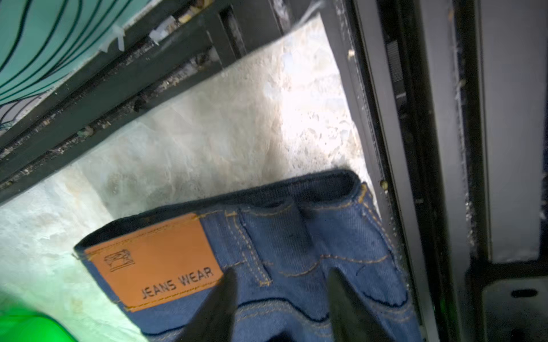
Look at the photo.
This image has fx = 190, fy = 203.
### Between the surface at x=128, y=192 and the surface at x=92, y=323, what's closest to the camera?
Comparing how far the surface at x=128, y=192 and the surface at x=92, y=323 are from the camera, the nearer is the surface at x=128, y=192.

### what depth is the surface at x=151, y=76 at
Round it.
The range from the camera to the surface at x=151, y=76 is 13 centimetres.

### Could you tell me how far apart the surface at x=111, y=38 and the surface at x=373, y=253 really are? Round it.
The Euclidean distance from the surface at x=111, y=38 to the surface at x=373, y=253 measures 24 centimetres.

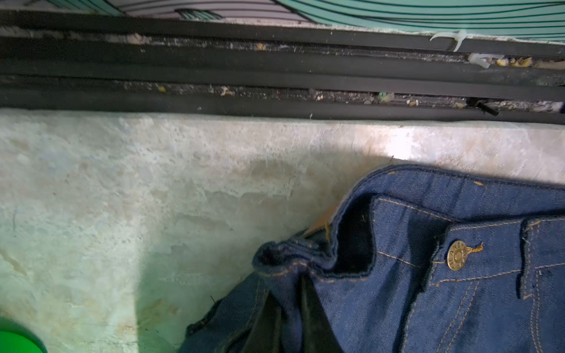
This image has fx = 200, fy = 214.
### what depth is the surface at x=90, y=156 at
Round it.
The range from the camera to the surface at x=90, y=156 is 13 centimetres.

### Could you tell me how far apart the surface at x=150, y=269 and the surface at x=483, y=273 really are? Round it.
The Euclidean distance from the surface at x=150, y=269 to the surface at x=483, y=273 measures 25 centimetres.

